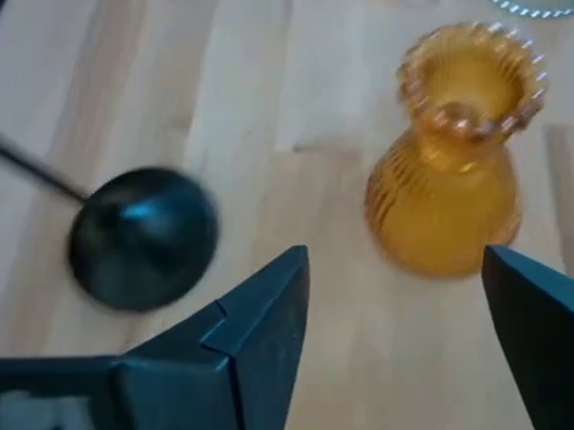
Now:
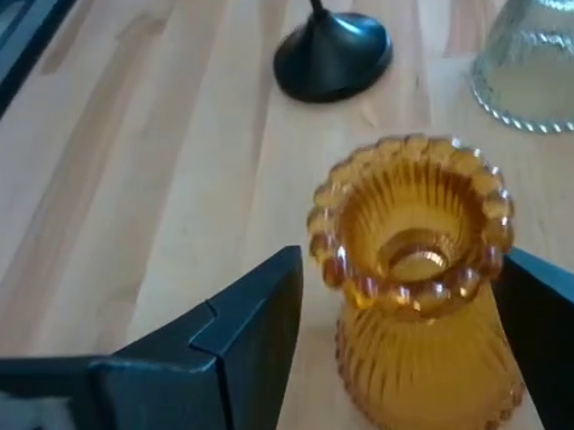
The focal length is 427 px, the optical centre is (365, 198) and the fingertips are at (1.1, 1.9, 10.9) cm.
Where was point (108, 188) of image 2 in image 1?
[148, 39]
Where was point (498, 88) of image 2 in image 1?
out of view
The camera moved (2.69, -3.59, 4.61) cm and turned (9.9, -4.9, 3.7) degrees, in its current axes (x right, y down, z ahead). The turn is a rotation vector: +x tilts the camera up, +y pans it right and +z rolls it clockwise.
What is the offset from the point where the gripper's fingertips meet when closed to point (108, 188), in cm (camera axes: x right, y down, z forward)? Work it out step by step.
Same point in image 1: (148, 39)
Lens distortion: small
With the camera's turn undone = (148, 39) rotated by (-9.9, 4.9, -3.7) degrees = (194, 135)
Parallax in x = 194 - 108 = 86 px
Pixels from centre = 194 - 365 = -171 px
Depth = (focal length · move right - pixels from centre · move ahead) / parallax = (427 · 2.69 - (-171) · 4.61) / 86 = (1148.63 - (-788.31)) / 86 = 1936.94 / 86 = 22.5 cm
Right of the camera ≈ -13.7 cm
Down from the camera ≈ -0.5 cm
Offset = (right, down, depth) - fingertips = (-13.7, -0.5, 22.5) - (1.1, 1.9, 10.9) = (-14.8, -2.4, 11.6) cm
Between the fingers? no
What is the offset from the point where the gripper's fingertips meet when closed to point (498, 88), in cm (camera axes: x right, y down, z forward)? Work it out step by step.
Same point in image 1: out of view, so can't triangulate
Depth ≈ 20.2 cm
Right of the camera = (x - centre x) · depth / focal length = (498 - 365) · 20.2 / 427 = 6.3 cm
Down from the camera = (y - centre y) · depth / focal length = (88 - 198) · 20.2 / 427 = -5.2 cm
Offset = (right, down, depth) - fingertips = (6.3, -5.2, 20.2) - (1.1, 1.9, 10.9) = (5.2, -7.1, 9.3) cm
Between the fingers? no
